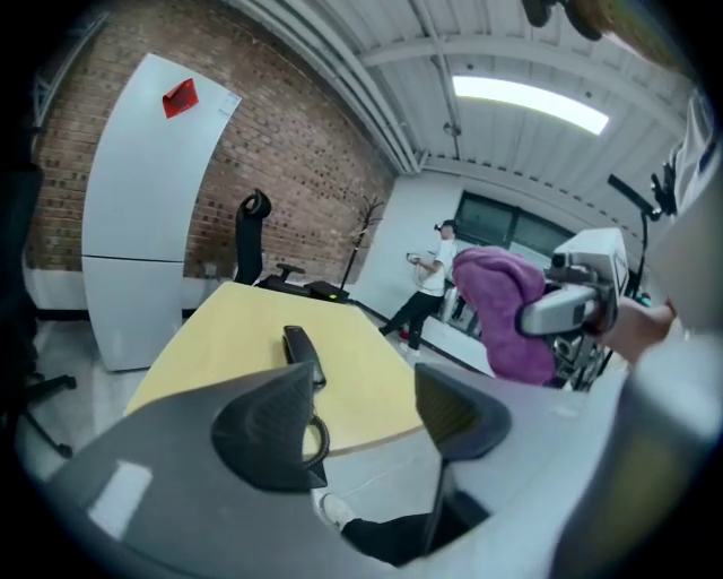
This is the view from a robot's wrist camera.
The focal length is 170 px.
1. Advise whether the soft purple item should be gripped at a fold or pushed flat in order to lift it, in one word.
Fold
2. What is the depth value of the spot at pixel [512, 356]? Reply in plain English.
The spot at pixel [512, 356] appears at a camera distance of 4.5 inches.
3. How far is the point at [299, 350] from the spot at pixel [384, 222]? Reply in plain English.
distance from the point at [299, 350] to the spot at pixel [384, 222] is roughly 109.6 inches
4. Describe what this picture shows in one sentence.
A fisheye view from a gripper shows its dark jaws above a pale yellow table with a black object on it, with another gripper holding something soft and purple, a white cabinet against a brick wall, and a person standing in the background.
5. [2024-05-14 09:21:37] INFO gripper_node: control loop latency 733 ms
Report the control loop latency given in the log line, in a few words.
733 ms
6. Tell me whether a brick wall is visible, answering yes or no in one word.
Yes
